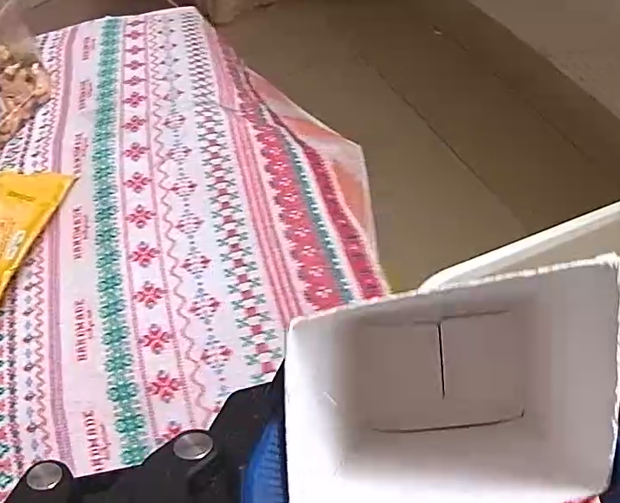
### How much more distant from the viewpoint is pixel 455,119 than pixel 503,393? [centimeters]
65.1

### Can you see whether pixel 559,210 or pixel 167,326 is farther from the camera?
pixel 559,210

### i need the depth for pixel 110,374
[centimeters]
27.8

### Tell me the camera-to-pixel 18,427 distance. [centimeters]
26.5

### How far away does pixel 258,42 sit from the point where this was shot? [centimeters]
88.6

